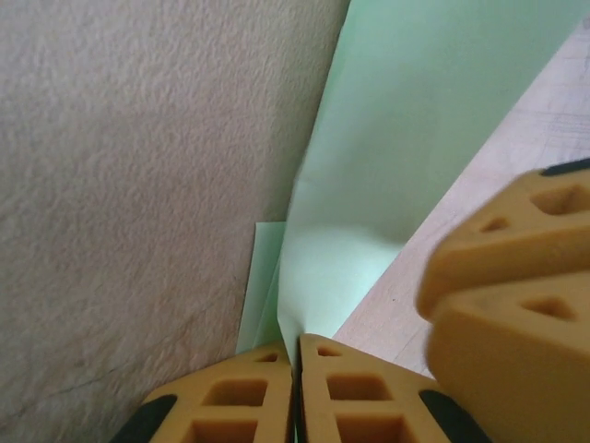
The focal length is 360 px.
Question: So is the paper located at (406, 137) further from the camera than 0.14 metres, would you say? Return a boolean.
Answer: false

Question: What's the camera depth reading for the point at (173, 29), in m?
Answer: 0.052

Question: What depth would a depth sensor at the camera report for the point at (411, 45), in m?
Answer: 0.085

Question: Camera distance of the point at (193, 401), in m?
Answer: 0.062

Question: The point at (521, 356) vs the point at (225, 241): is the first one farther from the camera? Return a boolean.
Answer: false

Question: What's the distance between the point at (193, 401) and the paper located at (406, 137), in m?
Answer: 0.076

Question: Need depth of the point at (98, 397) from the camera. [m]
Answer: 0.059

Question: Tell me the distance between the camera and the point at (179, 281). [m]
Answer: 0.064

